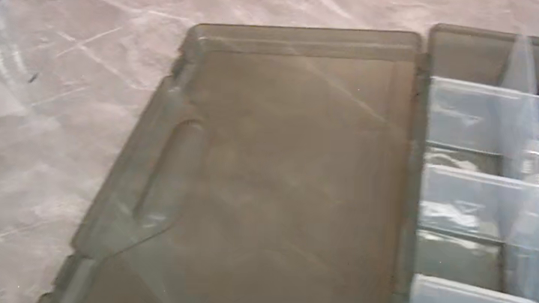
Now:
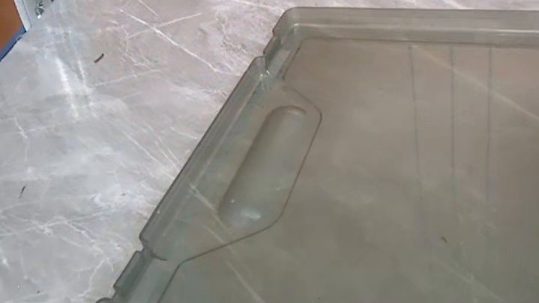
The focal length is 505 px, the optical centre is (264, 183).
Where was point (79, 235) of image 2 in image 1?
[25, 242]
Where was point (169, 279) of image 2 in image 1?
[95, 273]
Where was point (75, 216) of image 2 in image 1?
[21, 226]
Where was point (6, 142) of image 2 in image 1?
out of view
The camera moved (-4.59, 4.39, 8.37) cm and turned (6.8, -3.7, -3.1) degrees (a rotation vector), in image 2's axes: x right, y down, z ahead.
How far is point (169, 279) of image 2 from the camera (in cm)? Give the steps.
Same point in image 1: (95, 273)
Lens distortion: small, but non-square pixels can throw off triangulation
Depth ≈ 23.4 cm
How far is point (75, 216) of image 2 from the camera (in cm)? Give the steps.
Same point in image 1: (21, 226)
Lens distortion: small
Without the rotation = (21, 226) rotated by (-6.8, 3.7, 3.1) degrees = (53, 273)
Shift in y = 273 - 216 = 57 px
Pixels from centre = 273 - 183 = 90 px
Depth = (focal length · move down - pixels from centre · move ahead) / shift = (505 · 4.39 - 90 · 8.37) / 57 = (2216.95 - 753.3) / 57 = 1463.65 / 57 = 25.7 cm
